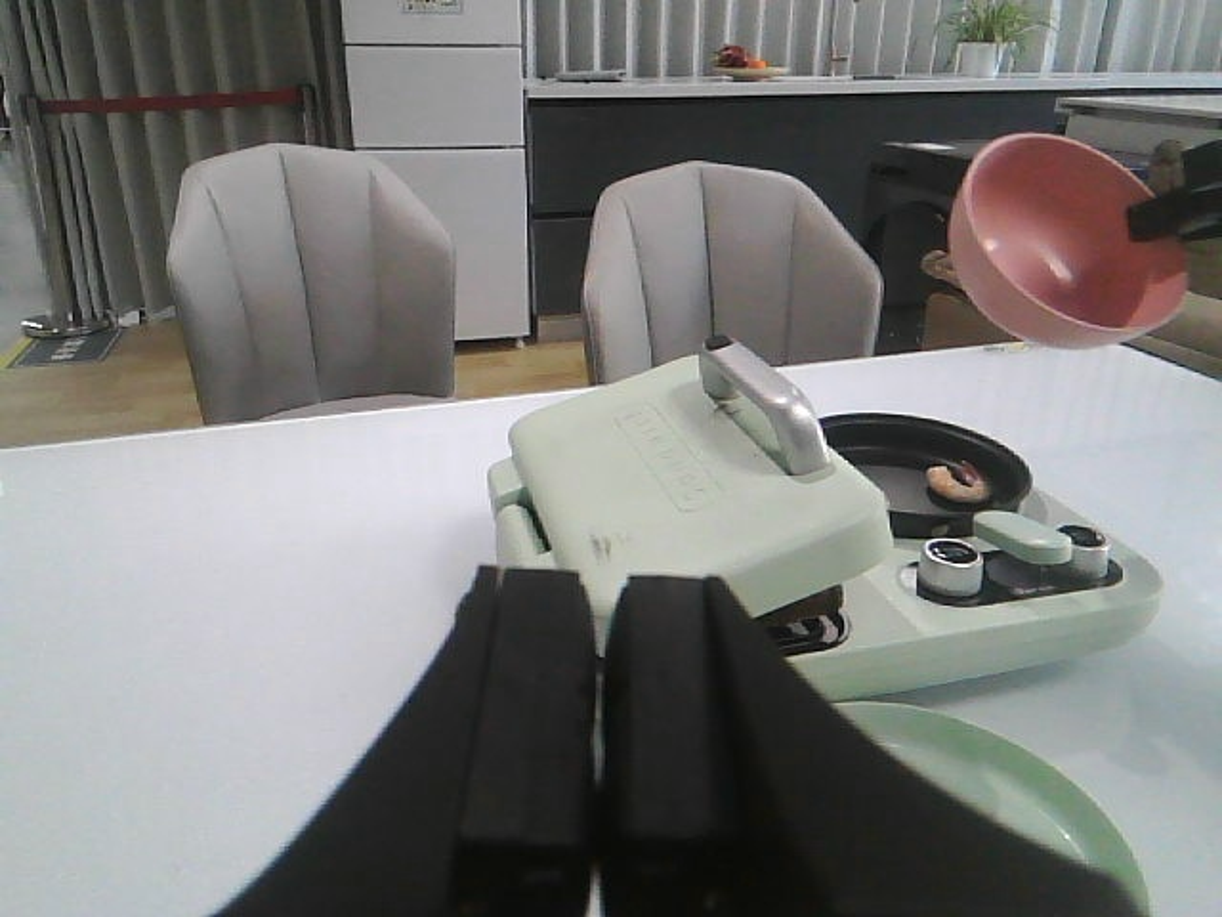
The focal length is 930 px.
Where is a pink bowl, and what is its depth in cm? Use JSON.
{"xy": [1051, 266], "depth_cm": 56.8}
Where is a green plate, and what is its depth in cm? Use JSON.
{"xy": [978, 765], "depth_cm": 47.4}
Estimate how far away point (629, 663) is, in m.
0.098
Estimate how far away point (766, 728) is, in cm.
8.0
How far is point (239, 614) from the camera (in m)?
0.613
